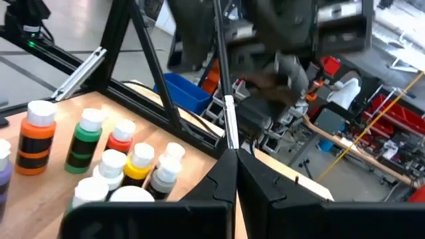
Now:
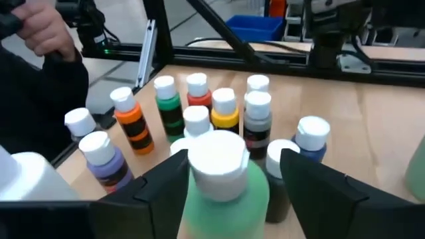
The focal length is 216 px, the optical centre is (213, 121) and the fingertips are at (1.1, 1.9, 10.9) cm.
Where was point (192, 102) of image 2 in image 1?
[110, 143]
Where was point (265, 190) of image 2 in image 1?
out of view
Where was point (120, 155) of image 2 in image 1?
[9, 171]
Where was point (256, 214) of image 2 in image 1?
out of view
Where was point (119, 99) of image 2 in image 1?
[38, 113]
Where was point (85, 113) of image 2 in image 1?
out of view
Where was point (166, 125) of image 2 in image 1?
[72, 153]
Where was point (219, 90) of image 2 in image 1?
[142, 144]
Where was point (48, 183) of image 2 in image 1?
out of view
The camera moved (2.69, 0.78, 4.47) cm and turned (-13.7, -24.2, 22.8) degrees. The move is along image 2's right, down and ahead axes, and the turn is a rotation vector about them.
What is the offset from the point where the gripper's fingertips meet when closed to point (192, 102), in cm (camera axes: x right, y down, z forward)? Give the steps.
Same point in image 1: (110, 143)
Lens distortion: small
With the camera's turn undone = (110, 143) rotated by (13.7, 24.2, -22.8) degrees = (212, 109)
Shift in x = 212 - 192 = 20 px
Pixels from centre = 212 - 213 = -1 px
Depth = (focal length * move right - pixels from centre * move ahead) / shift = (216 * 2.69 - (-1) * 4.47) / 20 = (581.04 - (-4.47)) / 20 = 585.51 / 20 = 29.3 cm
Right of the camera = (x - centre x) * depth / focal length = (192 - 213) * 29.3 / 216 = -2.8 cm
Down from the camera = (y - centre y) * depth / focal length = (102 - 121) * 29.3 / 216 = -2.6 cm
Offset = (right, down, depth) - fingertips = (-2.8, -2.6, 29.3) - (1.1, 1.9, 10.9) = (-3.9, -4.5, 18.4) cm
Would closing now pinch that exact spot? no
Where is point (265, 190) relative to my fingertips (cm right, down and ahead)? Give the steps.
Same point in image 1: out of view, so can't triangulate
Depth by eye ~ 11.4 cm
Right of the camera = (x - centre x) * depth / focal length = (265 - 213) * 11.4 / 216 = 2.7 cm
Down from the camera = (y - centre y) * depth / focal length = (190 - 121) * 11.4 / 216 = 3.6 cm
Offset = (right, down, depth) - fingertips = (2.7, 3.6, 11.4) - (1.1, 1.9, 10.9) = (1.6, 1.7, 0.5) cm
Would closing now pinch that exact spot? no
